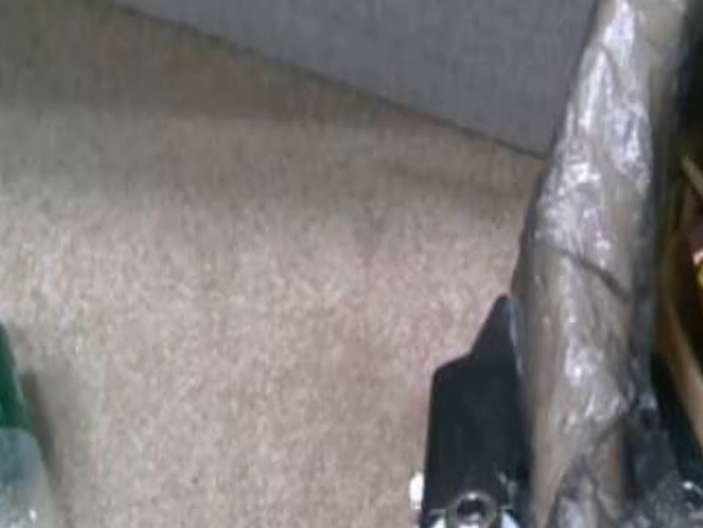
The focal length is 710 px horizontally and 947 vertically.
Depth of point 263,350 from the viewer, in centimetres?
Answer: approximately 44.9 centimetres
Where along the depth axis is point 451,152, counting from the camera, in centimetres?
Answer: approximately 49.6 centimetres
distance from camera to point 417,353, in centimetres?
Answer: approximately 44.3 centimetres
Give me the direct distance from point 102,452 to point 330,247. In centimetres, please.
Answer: approximately 16.1 centimetres
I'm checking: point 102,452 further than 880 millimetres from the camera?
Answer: no
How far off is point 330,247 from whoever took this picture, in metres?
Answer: approximately 0.476 metres
